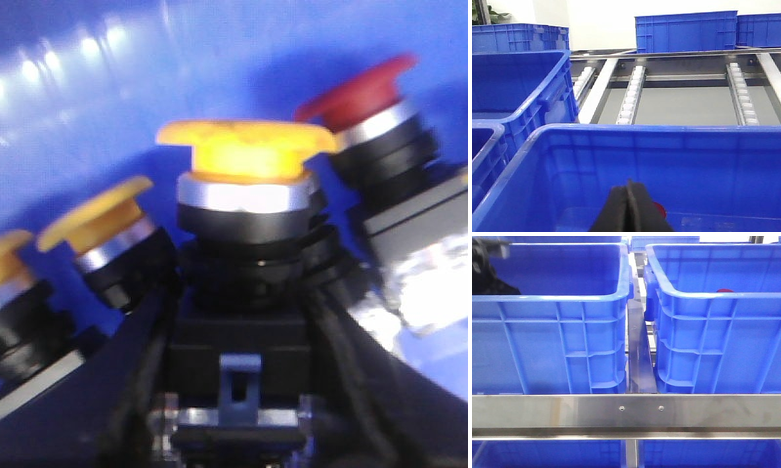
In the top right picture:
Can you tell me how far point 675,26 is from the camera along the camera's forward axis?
4.415 feet

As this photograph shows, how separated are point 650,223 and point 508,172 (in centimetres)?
33.8

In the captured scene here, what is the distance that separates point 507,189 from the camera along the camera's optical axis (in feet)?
1.222

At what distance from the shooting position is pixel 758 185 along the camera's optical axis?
1.485ft

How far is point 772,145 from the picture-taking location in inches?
16.37

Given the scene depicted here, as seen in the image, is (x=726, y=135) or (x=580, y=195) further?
(x=580, y=195)

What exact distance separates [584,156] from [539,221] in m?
0.108

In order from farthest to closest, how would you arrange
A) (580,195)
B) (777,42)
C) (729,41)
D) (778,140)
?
(777,42), (729,41), (580,195), (778,140)

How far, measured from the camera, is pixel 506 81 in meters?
0.807

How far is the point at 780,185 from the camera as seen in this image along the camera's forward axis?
17.55 inches

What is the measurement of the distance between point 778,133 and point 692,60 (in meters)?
0.658

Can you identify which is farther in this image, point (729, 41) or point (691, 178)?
point (729, 41)

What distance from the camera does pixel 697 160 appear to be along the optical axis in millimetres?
446

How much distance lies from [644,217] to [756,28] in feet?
5.383

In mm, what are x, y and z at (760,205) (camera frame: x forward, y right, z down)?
(469, 194, 130)

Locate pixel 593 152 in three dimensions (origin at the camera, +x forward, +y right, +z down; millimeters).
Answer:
(471, -48, 53)

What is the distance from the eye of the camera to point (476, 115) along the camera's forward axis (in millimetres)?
850

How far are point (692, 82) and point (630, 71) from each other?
0.207 metres

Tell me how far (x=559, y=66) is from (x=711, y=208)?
1.325 ft

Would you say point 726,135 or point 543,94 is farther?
point 543,94

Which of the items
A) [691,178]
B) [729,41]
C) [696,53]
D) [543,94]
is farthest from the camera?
[729,41]

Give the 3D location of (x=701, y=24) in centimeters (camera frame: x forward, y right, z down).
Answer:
(132.7, 30.7, -37.3)

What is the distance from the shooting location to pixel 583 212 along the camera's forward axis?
20.65 inches
